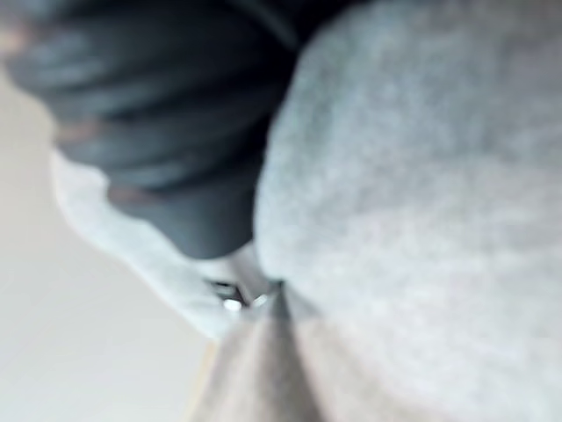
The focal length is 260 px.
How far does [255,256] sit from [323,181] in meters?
0.028

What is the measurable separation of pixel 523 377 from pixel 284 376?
0.040 meters

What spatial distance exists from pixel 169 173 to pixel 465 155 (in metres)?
0.055

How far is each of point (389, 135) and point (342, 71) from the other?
0.015 metres

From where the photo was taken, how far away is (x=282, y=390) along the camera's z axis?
5.3 centimetres

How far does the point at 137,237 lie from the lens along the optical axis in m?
0.077

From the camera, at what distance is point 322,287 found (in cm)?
5.9

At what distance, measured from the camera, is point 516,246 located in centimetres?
4.1

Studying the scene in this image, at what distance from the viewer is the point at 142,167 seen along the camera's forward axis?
2.11 inches

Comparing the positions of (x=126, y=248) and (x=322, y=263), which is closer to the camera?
(x=322, y=263)

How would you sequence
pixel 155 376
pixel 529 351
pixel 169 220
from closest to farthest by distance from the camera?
pixel 529 351, pixel 169 220, pixel 155 376

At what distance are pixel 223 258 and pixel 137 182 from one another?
0.093ft

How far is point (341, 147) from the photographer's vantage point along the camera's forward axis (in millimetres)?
54

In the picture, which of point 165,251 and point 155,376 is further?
point 155,376

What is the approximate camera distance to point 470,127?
1.74 inches

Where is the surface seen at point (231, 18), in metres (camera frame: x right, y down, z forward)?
(-0.007, -0.035, 0.045)

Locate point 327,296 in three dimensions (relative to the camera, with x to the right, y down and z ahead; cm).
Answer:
(1.2, 1.7, 5.9)

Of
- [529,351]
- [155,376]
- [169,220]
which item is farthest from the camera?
[155,376]

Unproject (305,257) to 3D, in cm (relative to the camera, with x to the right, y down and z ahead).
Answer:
(0.7, 0.8, 5.9)

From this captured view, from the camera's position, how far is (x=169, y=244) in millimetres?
72

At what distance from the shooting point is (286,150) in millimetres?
56

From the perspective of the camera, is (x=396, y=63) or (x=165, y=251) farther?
(x=165, y=251)

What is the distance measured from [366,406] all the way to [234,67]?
0.068 m
